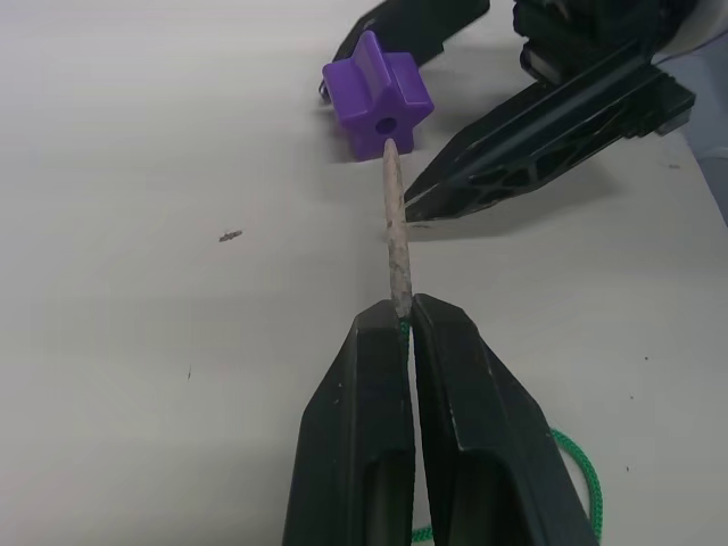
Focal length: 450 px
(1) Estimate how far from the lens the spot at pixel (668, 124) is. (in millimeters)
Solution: 122
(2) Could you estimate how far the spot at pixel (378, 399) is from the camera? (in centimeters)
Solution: 6.3
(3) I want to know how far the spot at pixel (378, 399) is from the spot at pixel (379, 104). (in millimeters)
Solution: 104
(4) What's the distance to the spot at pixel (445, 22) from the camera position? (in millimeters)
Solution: 155
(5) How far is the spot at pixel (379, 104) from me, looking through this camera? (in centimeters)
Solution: 13.9
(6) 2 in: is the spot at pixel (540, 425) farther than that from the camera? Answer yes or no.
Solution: yes
